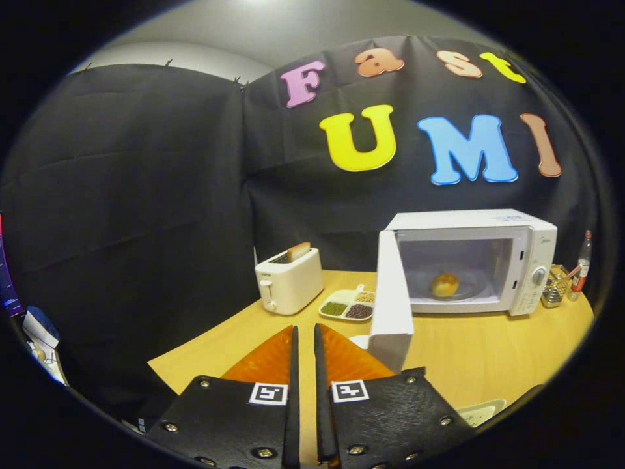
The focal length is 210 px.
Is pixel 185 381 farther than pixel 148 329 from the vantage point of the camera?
No

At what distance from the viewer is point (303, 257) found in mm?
574

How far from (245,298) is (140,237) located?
563 mm

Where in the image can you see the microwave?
(471, 260)

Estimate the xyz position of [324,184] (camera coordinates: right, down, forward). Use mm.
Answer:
(49, -232, 832)

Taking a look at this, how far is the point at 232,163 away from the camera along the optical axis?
0.870 metres

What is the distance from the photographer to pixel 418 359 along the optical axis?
0.953 ft

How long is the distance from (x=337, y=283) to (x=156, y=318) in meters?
0.701

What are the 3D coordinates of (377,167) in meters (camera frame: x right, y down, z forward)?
(0.244, -0.288, 0.733)

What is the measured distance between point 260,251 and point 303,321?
58.0 cm

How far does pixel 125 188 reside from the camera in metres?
0.501

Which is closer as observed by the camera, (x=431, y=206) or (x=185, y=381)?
(x=185, y=381)

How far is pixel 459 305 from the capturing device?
0.366 m

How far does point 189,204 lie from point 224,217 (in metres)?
0.173

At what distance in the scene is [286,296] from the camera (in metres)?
0.518

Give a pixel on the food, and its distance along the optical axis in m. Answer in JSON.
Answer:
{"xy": [444, 284], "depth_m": 0.416}

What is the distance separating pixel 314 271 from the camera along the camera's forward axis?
61.5cm

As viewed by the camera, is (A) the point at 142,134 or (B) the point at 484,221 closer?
(B) the point at 484,221

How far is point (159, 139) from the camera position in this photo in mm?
577
